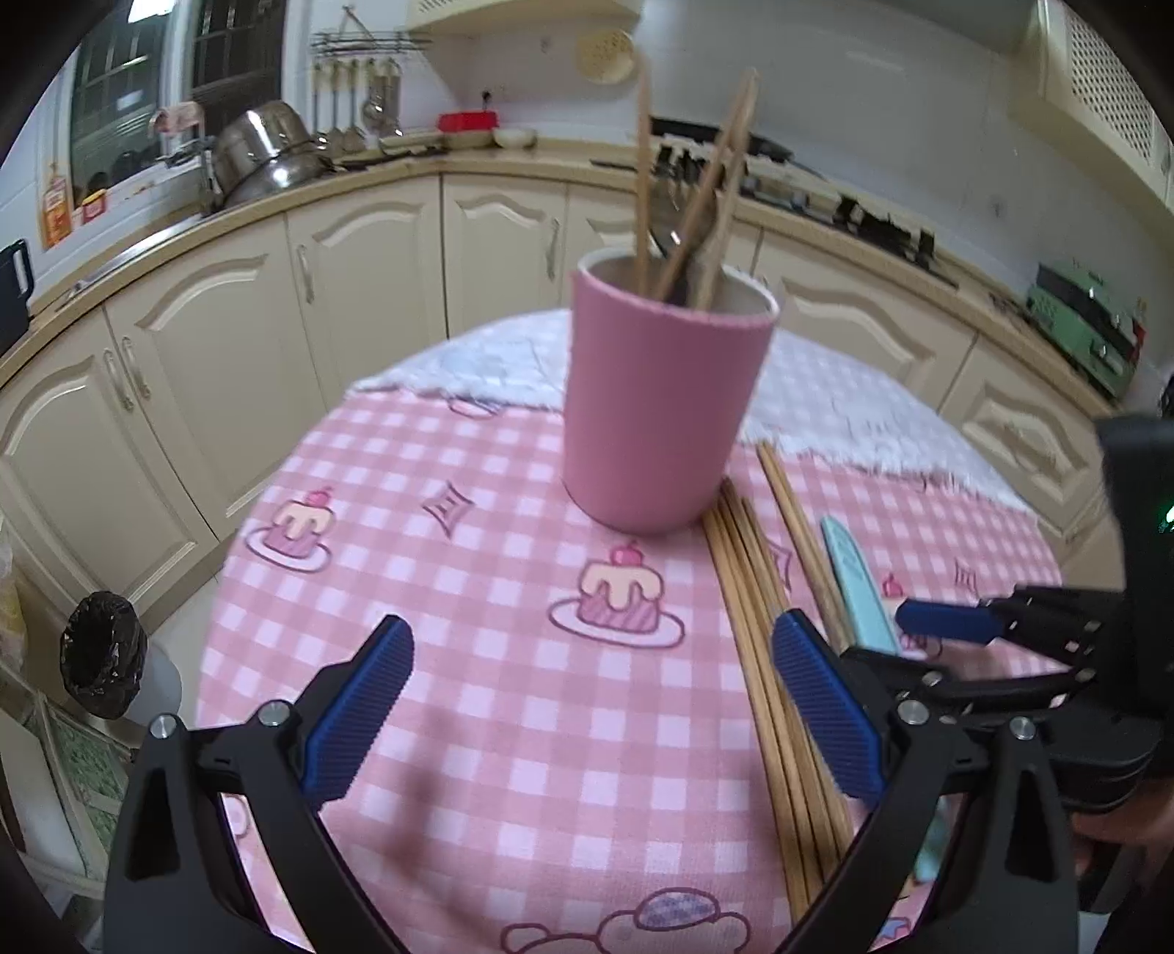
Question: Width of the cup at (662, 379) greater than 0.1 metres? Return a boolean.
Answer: False

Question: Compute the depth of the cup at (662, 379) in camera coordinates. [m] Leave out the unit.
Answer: 0.153

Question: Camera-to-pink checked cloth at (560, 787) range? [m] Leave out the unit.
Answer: 0.129

